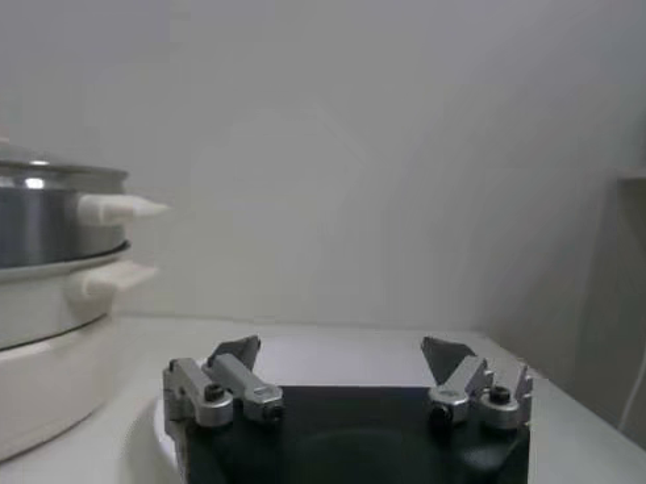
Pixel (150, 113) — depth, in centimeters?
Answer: About 65.5 cm.
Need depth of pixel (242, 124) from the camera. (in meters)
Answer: It's 0.669 m away.
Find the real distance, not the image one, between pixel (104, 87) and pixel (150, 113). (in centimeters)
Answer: Roughly 7.6 cm in a straight line.
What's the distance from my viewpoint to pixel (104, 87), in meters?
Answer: It's 0.644 m away.
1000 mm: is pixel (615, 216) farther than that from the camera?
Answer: No.
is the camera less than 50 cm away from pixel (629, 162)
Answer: No.
